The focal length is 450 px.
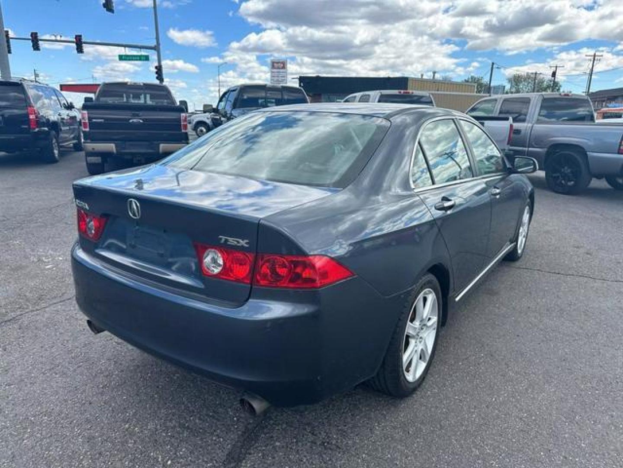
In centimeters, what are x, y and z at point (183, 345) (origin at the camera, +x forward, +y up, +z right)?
(205, -50, -58)

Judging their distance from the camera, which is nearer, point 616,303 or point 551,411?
point 551,411

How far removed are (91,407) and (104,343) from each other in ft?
2.42

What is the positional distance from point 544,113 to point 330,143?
875 centimetres

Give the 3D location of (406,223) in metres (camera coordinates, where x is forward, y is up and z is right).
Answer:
(2.37, 0.06, 0.50)

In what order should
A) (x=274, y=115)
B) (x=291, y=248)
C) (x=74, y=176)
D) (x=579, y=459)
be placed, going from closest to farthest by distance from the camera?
(x=291, y=248)
(x=579, y=459)
(x=274, y=115)
(x=74, y=176)

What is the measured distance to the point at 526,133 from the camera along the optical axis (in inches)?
381

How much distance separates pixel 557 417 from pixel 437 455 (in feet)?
2.61

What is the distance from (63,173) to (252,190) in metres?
9.88

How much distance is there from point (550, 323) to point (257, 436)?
257 centimetres

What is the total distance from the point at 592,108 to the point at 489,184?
828 cm

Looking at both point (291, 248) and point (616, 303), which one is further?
point (616, 303)

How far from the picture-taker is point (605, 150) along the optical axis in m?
8.30

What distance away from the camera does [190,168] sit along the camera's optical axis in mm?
2814

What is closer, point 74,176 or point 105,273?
point 105,273

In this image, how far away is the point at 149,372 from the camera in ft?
9.31

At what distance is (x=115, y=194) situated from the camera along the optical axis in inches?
91.4

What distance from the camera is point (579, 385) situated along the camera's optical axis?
9.14ft

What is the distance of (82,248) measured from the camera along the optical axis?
2629 millimetres

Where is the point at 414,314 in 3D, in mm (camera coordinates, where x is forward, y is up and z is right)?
(2598, -460, 591)

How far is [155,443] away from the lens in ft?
7.37

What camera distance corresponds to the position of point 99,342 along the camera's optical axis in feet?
10.4

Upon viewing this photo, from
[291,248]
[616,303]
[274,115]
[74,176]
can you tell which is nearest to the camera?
[291,248]
